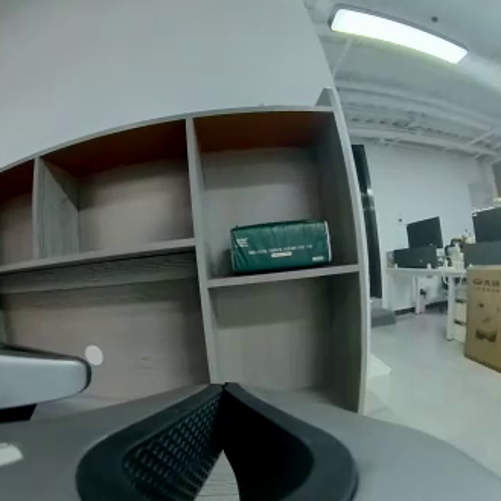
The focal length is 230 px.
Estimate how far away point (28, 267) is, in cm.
34.7
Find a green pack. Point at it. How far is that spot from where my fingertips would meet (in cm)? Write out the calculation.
Where the fingertips would meet: at (213, 381), depth: about 10.7 cm
Green pack: at (280, 247), depth: about 35.8 cm
Forward = object depth - fingertip depth = 35.8 - 10.7 = 25.1 cm
Right of the fingertips: about 9.2 cm
Down from the fingertips: about -9.6 cm
Total distance = sqrt(forward^2 + right^2 + down^2) = sqrt(25.1^2 + 9.2^2 + (-9.6)^2) = 28.4 cm
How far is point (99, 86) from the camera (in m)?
0.461
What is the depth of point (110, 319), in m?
0.477
